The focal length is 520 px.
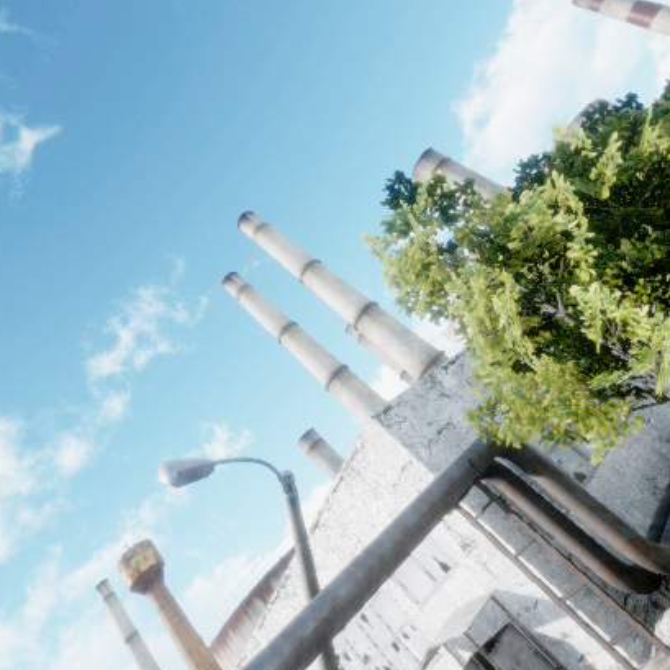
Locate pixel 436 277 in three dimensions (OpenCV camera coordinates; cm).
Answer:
(223, -139, 1222)

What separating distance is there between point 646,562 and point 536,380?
4736mm

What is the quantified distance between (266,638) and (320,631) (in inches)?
697

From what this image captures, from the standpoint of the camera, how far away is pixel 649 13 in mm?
76698

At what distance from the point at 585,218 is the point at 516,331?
3.71 metres

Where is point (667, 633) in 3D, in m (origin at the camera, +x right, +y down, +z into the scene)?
(6.76, 6.00, 13.04)

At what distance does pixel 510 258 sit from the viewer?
11057mm

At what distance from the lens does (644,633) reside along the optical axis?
11.8 meters

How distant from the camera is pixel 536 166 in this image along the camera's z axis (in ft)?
62.7

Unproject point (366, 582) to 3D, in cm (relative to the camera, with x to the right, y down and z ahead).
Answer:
(45, 424, 1014)

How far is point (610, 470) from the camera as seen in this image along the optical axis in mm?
18161

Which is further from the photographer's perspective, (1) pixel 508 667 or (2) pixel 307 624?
(1) pixel 508 667

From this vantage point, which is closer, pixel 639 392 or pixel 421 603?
pixel 639 392

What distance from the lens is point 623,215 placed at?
1163cm

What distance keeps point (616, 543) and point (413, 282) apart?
7.27 meters

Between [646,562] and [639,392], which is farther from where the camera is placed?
[646,562]

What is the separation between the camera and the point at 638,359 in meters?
10.1

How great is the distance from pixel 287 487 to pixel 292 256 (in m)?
34.6

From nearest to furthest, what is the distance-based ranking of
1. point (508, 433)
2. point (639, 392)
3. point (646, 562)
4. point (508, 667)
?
point (639, 392)
point (508, 433)
point (646, 562)
point (508, 667)

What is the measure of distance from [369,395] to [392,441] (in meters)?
27.9

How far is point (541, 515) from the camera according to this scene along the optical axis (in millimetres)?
14337

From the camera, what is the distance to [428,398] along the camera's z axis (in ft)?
58.2

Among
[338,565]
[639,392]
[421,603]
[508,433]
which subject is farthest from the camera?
[338,565]
